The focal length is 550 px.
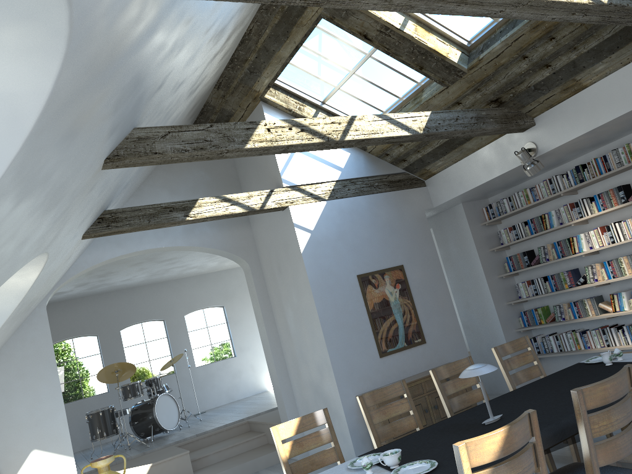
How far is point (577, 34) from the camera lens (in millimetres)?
4943

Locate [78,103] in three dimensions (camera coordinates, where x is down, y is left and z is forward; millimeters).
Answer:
(-592, 1051, 2424)

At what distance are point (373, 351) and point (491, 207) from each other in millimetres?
2899

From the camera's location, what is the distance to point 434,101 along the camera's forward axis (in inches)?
244

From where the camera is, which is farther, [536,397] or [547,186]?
[547,186]

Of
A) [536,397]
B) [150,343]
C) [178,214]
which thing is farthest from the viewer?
[150,343]

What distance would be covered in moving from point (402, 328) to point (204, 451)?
3.46m

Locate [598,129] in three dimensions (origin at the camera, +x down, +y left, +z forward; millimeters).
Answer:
(-1095, -2880, 5595)

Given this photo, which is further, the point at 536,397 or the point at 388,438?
the point at 388,438

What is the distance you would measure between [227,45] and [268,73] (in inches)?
41.4

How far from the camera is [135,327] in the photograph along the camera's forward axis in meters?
11.8

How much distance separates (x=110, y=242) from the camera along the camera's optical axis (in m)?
6.87

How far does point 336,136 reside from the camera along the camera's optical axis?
4808mm

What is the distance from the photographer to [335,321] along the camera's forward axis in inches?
257

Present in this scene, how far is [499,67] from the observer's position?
5503mm

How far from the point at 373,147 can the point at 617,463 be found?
489cm

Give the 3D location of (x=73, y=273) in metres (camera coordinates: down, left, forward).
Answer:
(0.43, 2.91, 6.58)

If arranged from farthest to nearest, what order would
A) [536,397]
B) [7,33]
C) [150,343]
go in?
[150,343] → [536,397] → [7,33]

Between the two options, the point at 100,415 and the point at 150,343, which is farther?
the point at 150,343

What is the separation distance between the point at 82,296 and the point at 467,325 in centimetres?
763

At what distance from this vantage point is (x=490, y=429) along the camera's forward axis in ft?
10.7

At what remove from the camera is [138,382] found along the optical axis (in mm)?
9257

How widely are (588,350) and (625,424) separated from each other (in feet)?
15.3
